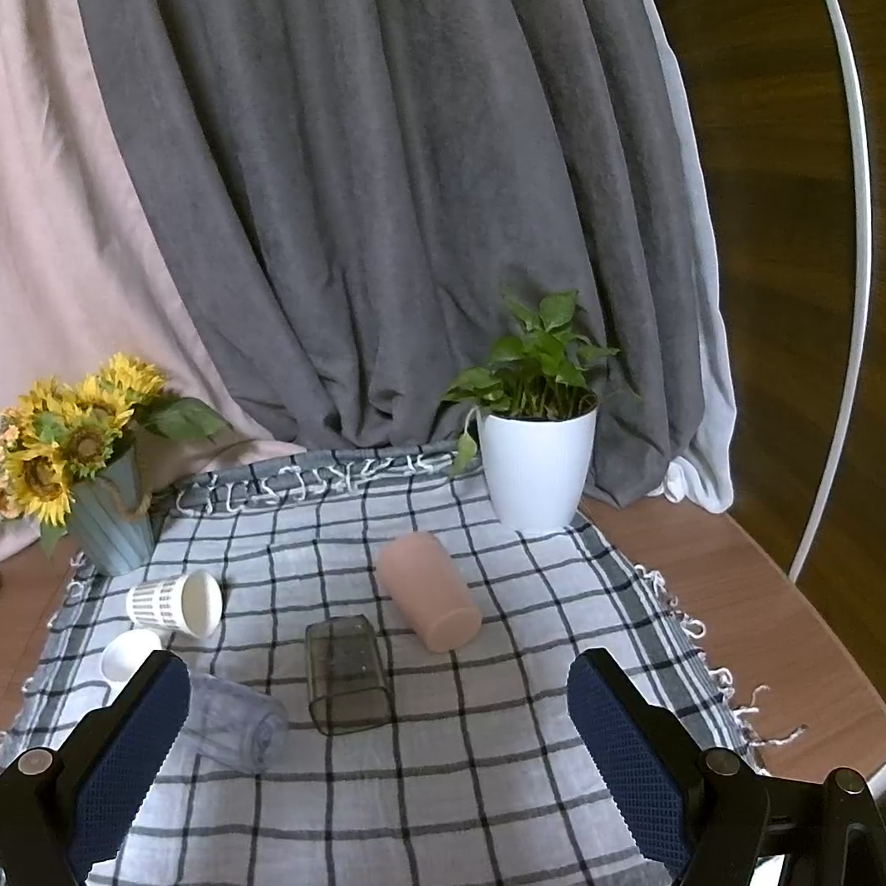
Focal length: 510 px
**Question:** Poking the paper cup seen at 187,603 so it drifts away from the pink cup seen at 413,566: left or right side, as the camera sees it?
**Answer:** right

**Question:** Pushing it toward the image centre, which direction does the paper cup seen at 187,603 go: left or right?
**Answer:** right

**Question:** From the viewpoint of someone looking back toward the camera, is the pink cup seen at 413,566 right of the small white cup seen at 127,652?
**Answer:** no

